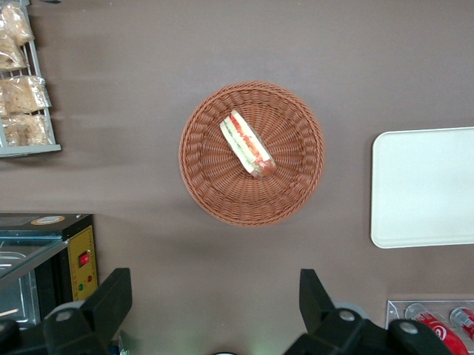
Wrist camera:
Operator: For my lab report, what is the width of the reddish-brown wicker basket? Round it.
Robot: Something like 29cm.
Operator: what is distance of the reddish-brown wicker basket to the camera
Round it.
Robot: Around 64cm.
